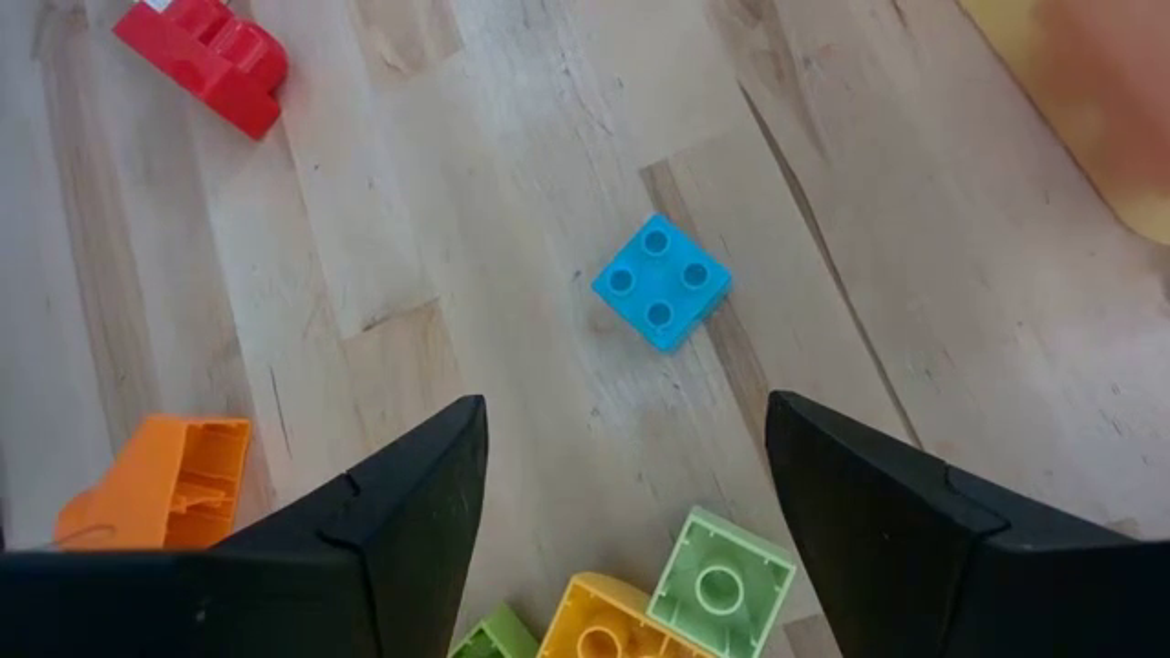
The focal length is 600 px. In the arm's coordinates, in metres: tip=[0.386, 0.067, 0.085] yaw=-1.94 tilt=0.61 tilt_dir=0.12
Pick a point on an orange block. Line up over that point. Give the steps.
Orange block: at (159, 503)
Spot straight below the gripper: (702, 427)
Gap right in the image ≈ -0.185 m
Gap up in the image ≈ -0.027 m
Image right, in the arm's axes = (cos(yaw), sin(yaw)) = (cos(-1.94), sin(-1.94)) = (-0.361, -0.933)
Image up, in the arm's axes = (-sin(yaw), cos(yaw)) = (0.933, -0.361)
Move = gap right * image right + gap up * image up = -0.185 * (-0.361, -0.933) + (-0.027) * (0.933, -0.361) = (0.042, 0.182) m
Goal = tip + move = (0.386, 0.067) + (0.042, 0.182) = (0.428, 0.249) m
Distance to move = sqrt(0.042^2 + 0.182^2) = 0.187 m
Lined up before moving (within 0.02 m)? 0.187 >= 0.02, so no
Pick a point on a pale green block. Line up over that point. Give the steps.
Pale green block: at (728, 574)
Spot straight below the gripper: (702, 427)
Gap right in the image ≈ 0.009 m
Gap up in the image ≈ -0.042 m
Image right, in the arm's axes = (cos(yaw), sin(yaw)) = (cos(-1.94), sin(-1.94)) = (-0.361, -0.933)
Image up, in the arm's axes = (-sin(yaw), cos(yaw)) = (0.933, -0.361)
Move = gap right * image right + gap up * image up = 0.009 * (-0.361, -0.933) + (-0.042) * (0.933, -0.361) = (-0.042, 0.007) m
Goal = tip + move = (0.386, 0.067) + (-0.042, 0.007) = (0.344, 0.074) m
Distance to move = sqrt((-0.042)^2 + 0.007^2) = 0.043 m
Lined up before moving (within 0.02 m)? 0.043 >= 0.02, so no
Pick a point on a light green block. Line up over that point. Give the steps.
Light green block: at (501, 629)
Spot straight below the gripper: (702, 427)
Gap right in the image ≈ -0.062 m
Gap up in the image ≈ -0.062 m
Image right, in the arm's axes = (cos(yaw), sin(yaw)) = (cos(-1.94), sin(-1.94)) = (-0.361, -0.933)
Image up, in the arm's axes = (-sin(yaw), cos(yaw)) = (0.933, -0.361)
Move = gap right * image right + gap up * image up = -0.062 * (-0.361, -0.933) + (-0.062) * (0.933, -0.361) = (-0.035, 0.080) m
Goal = tip + move = (0.386, 0.067) + (-0.035, 0.080) = (0.351, 0.147) m
Distance to move = sqrt((-0.035)^2 + 0.080^2) = 0.087 m
Lined up before moving (within 0.02 m)? 0.087 >= 0.02, so no
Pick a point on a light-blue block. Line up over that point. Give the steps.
Light-blue block: at (664, 284)
Spot straight below the gripper: (702, 427)
Gap right in the image ≈ -0.008 m
Gap up in the image ≈ 0.043 m
Image right, in the arm's axes = (cos(yaw), sin(yaw)) = (cos(-1.94), sin(-1.94)) = (-0.361, -0.933)
Image up, in the arm's axes = (-sin(yaw), cos(yaw)) = (0.933, -0.361)
Move = gap right * image right + gap up * image up = -0.008 * (-0.361, -0.933) + 0.043 * (0.933, -0.361) = (0.043, -0.008) m
Goal = tip + move = (0.386, 0.067) + (0.043, -0.008) = (0.429, 0.059) m
Distance to move = sqrt(0.043^2 + (-0.008)^2) = 0.044 m
Lined up before moving (within 0.02 m)? 0.044 >= 0.02, so no
